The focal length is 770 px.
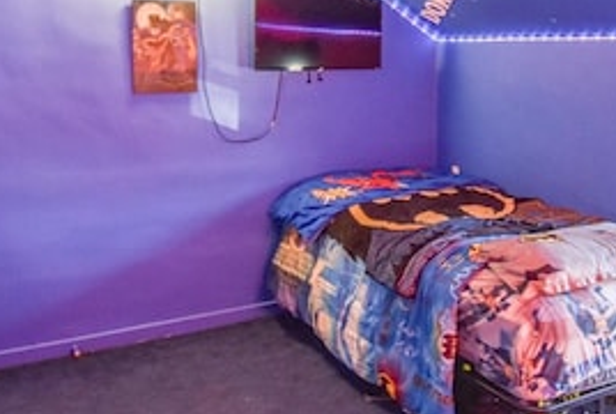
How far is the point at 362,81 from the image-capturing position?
451 cm

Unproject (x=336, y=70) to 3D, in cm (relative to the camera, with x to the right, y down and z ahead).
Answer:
(17, -79, 439)

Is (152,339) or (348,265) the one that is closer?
(348,265)

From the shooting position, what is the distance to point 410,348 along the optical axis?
3031 millimetres

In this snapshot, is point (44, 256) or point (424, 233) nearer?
point (424, 233)

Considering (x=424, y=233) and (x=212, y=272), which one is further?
(x=212, y=272)

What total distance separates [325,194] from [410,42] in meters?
1.20

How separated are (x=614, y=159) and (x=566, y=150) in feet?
1.07

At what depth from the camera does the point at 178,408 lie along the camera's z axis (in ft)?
11.5

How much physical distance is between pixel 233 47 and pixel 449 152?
4.95 ft

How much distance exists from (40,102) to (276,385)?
173 cm

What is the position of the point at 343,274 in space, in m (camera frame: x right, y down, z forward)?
(0.17, 0.30, 3.58)

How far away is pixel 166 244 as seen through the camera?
4218 mm

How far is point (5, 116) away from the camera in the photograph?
3.79 metres

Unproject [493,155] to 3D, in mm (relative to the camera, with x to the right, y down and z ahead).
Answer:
(1076, -301, 4380)

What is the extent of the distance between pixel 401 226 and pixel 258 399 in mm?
969

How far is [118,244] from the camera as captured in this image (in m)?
4.11

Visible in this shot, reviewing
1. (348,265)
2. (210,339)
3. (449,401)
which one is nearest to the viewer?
(449,401)

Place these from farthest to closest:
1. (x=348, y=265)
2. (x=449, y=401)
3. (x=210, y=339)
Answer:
(x=210, y=339) → (x=348, y=265) → (x=449, y=401)

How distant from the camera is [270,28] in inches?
162

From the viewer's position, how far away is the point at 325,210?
12.9 ft

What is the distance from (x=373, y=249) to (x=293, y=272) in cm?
85

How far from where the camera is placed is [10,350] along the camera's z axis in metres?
3.99
